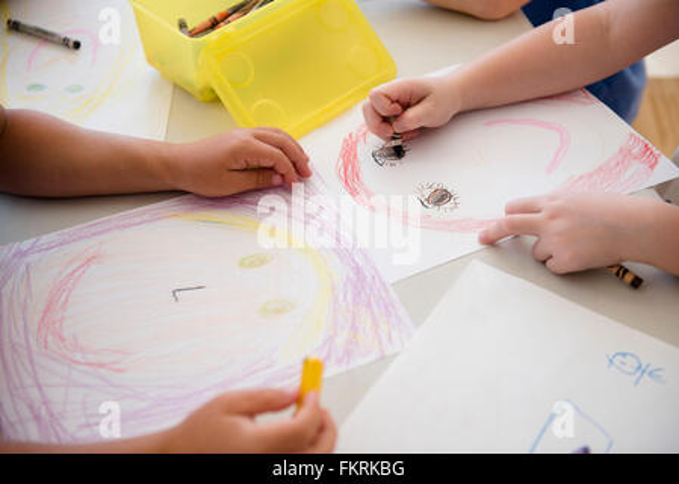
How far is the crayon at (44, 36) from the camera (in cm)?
81.6
